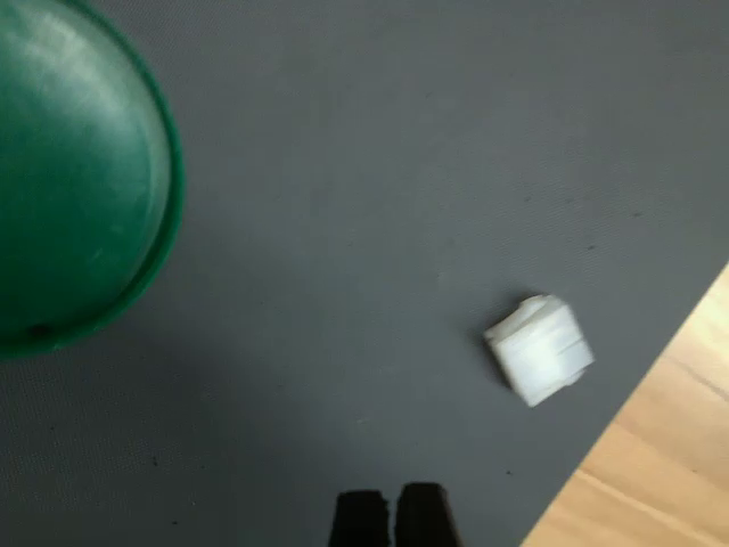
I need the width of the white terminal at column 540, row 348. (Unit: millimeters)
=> Something like 27 mm.
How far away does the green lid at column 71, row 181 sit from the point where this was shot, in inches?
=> Somewhere near 6.6 in.
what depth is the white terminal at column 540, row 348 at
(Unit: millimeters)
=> It's about 207 mm away.
